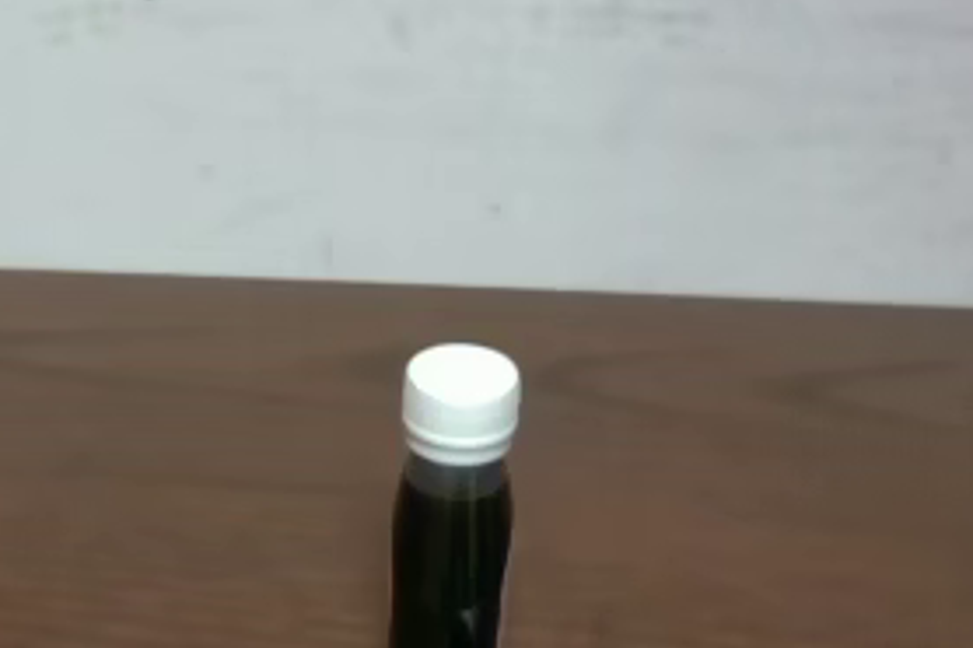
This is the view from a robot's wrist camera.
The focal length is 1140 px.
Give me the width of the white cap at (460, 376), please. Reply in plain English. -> It's about 28mm across.
